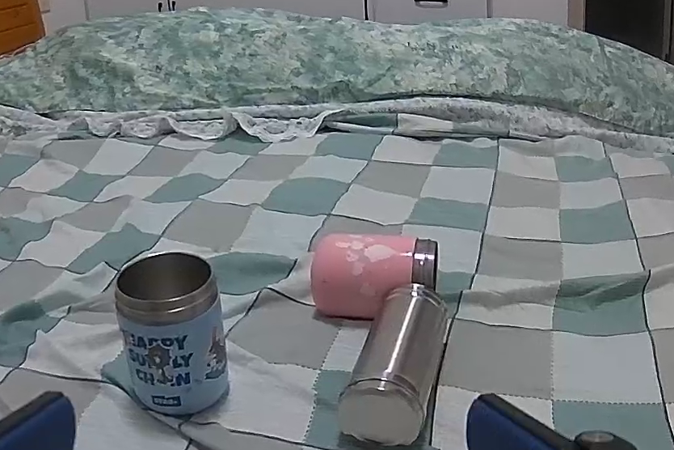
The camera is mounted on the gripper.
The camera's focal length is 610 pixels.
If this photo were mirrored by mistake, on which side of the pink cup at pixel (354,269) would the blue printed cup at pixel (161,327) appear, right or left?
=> right
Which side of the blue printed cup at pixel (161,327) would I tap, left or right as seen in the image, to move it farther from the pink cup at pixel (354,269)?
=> right
